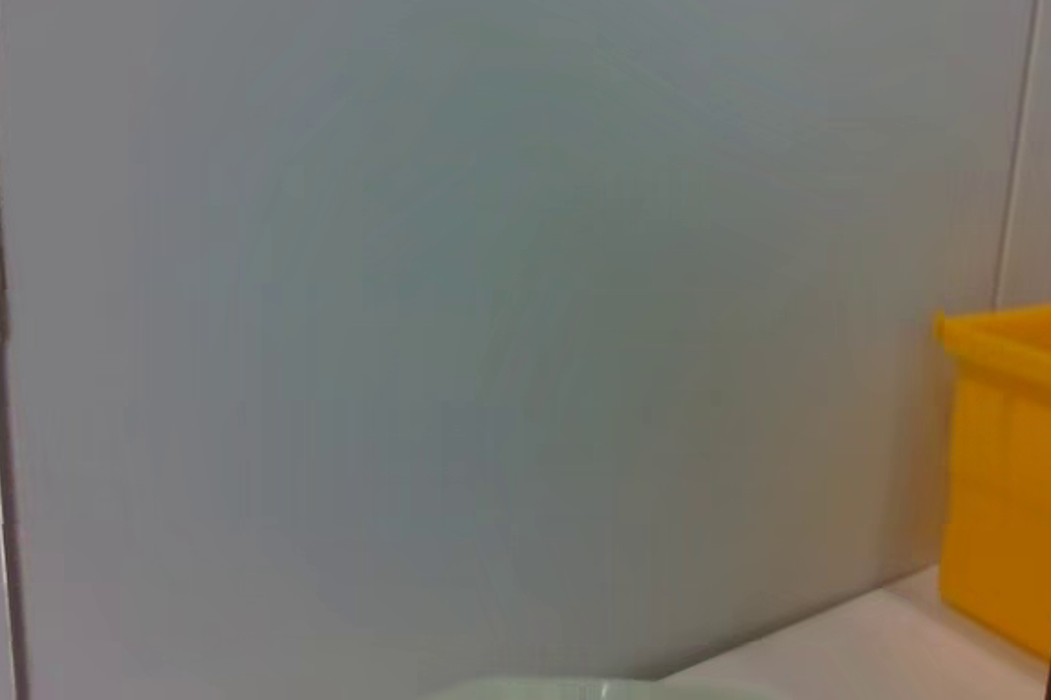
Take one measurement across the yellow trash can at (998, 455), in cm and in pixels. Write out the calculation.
Physical size ≈ 12.5 cm
Edges: (998, 312), (998, 631)
Apparent size = 631 - 312 = 319 px
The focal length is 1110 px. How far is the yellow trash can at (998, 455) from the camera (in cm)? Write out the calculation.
Depth = focal length · physical size / apparent size = 1110 · 12.5 / 319 = 43.5 cm
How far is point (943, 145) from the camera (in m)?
0.44
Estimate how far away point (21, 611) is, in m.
0.28
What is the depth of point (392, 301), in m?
0.32
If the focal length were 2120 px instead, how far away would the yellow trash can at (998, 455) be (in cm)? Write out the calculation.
Depth = focal length · physical size / apparent size = 2120 · 12.5 / 319 = 83.1 cm
